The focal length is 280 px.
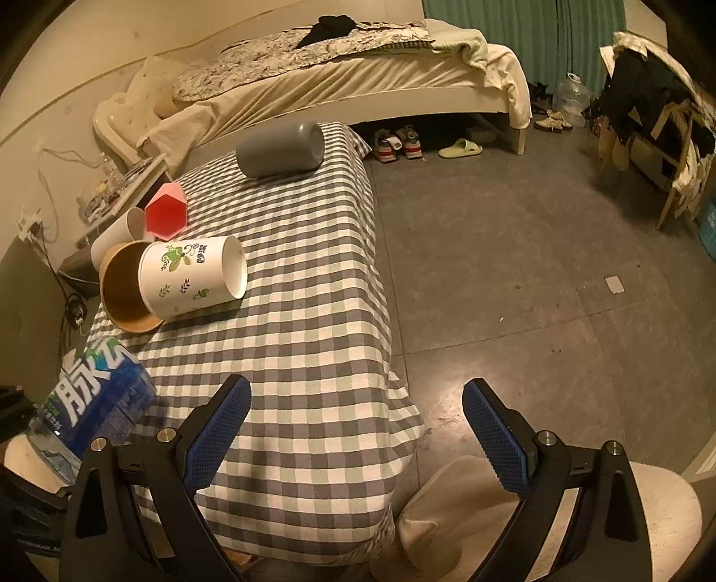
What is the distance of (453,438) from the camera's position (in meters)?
0.563

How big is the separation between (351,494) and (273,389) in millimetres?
83

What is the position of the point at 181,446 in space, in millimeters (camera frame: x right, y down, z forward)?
(-52, 43, 61)

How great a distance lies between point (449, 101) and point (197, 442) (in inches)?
53.43

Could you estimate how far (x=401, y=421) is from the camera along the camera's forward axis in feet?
0.579

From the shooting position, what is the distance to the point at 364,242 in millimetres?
247

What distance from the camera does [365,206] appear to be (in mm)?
307

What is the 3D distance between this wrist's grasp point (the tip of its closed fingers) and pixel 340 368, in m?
0.042

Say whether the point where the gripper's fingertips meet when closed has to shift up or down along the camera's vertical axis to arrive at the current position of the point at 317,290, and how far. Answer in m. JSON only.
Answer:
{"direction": "up", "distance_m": 0.044}

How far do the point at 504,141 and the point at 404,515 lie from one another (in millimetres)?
1695

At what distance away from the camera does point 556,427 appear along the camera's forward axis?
50.5 cm

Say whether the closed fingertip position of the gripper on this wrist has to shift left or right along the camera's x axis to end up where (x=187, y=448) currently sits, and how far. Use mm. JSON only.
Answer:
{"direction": "left", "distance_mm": 51}

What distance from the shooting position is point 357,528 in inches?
4.41

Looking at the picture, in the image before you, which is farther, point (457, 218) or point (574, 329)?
point (457, 218)

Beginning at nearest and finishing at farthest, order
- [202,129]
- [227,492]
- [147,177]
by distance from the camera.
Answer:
[227,492]
[147,177]
[202,129]

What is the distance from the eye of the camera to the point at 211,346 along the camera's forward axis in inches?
7.83

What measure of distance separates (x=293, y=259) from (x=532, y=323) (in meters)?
0.712

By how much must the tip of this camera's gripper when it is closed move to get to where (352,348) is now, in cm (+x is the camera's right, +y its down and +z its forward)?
(-0.4, -0.6, 4.6)

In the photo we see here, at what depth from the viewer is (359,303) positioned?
0.194 metres

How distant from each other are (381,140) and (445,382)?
1147mm

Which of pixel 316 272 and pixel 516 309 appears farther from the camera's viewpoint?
pixel 516 309

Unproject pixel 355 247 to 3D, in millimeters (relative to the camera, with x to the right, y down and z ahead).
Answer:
(-2, -45, 229)

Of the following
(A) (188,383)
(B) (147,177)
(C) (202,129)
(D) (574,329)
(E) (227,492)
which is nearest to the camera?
(E) (227,492)

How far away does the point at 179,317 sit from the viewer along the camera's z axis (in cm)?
22.5

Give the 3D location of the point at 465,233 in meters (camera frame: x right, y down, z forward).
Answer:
(0.377, -0.238, 0.897)

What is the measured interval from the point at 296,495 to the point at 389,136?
55.35 inches

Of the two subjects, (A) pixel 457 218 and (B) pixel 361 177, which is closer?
(B) pixel 361 177
